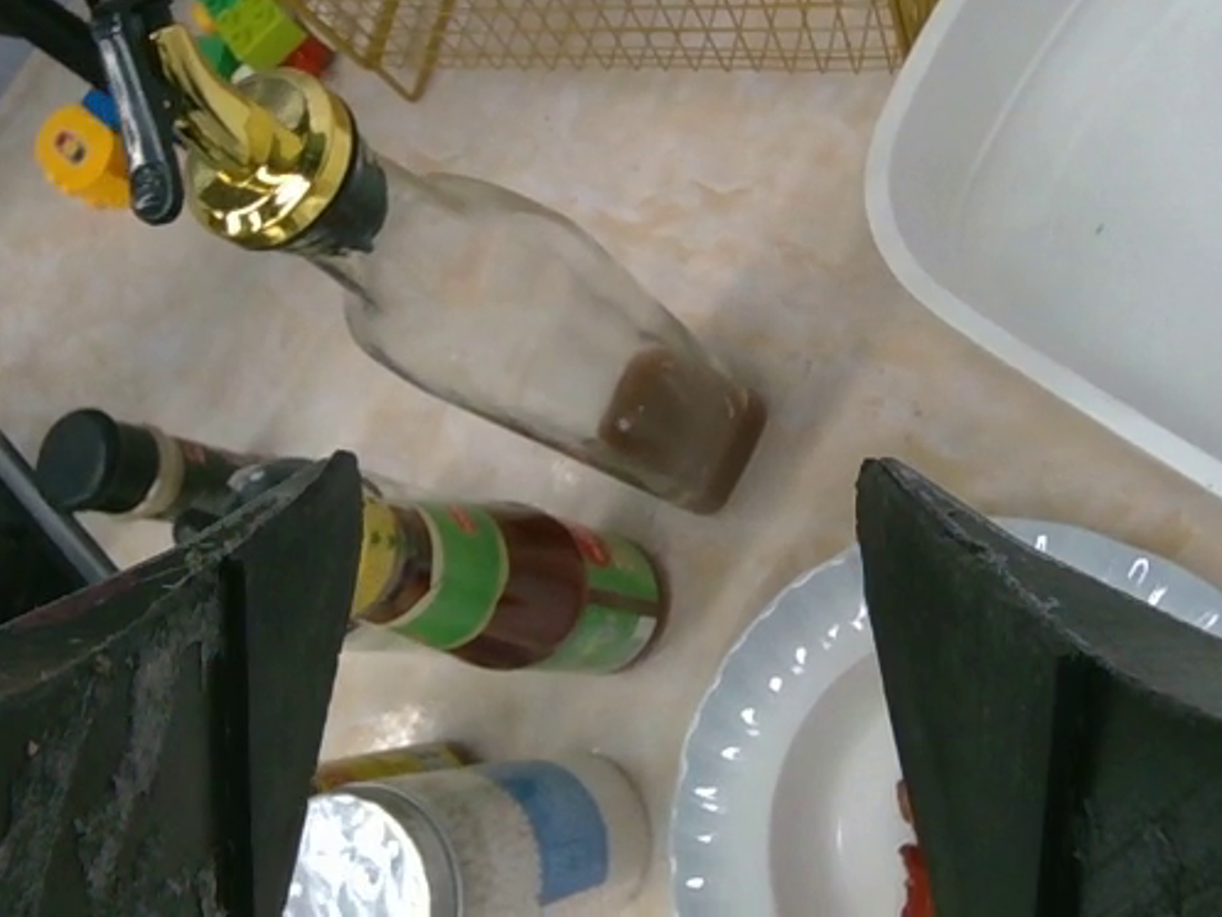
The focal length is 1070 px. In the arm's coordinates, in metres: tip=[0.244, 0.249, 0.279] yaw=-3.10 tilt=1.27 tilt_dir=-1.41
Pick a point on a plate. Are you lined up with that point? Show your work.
Plate: pixel (790, 829)
Where the gripper would land if lowered straight down: (881, 648)
Gap right in the picture ≈ -0.032 m
Gap up in the picture ≈ -0.059 m
Picture right, in the arm's axes = (cos(yaw), sin(yaw)) = (cos(-3.10), sin(-3.10)) = (-0.999, -0.042)
Picture up, in the arm's axes = (-sin(yaw), cos(yaw)) = (0.042, -0.999)
Move = gap right × picture right + gap up × picture up = -0.032 × (-0.999, -0.042) + (-0.059) × (0.042, -0.999) = (0.029, 0.060) m
Goal = tip + move = (0.244, 0.249) + (0.029, 0.060) = (0.273, 0.309) m
Distance to move = √(0.029² + 0.060²) = 0.067 m
Lined up (within 0.02 m)? 0.067 ≥ 0.02, so no
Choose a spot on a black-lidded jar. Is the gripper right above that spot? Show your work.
Black-lidded jar: pixel (116, 468)
Where the gripper would land if lowered straight down: (881, 648)
Gap right in the picture ≈ -0.266 m
Gap up in the picture ≈ 0.066 m
Picture right, in the arm's axes = (cos(yaw), sin(yaw)) = (cos(-3.10), sin(-3.10)) = (-0.999, -0.042)
Picture up, in the arm's axes = (-sin(yaw), cos(yaw)) = (0.042, -0.999)
Move = gap right × picture right + gap up × picture up = -0.266 × (-0.999, -0.042) + 0.066 × (0.042, -0.999) = (0.269, -0.055) m
Goal = tip + move = (0.244, 0.249) + (0.269, -0.055) = (0.513, 0.194) m
Distance to move = √(0.269² + (-0.055)²) = 0.275 m
Lined up (within 0.02 m)? 0.275 ≥ 0.02, so no
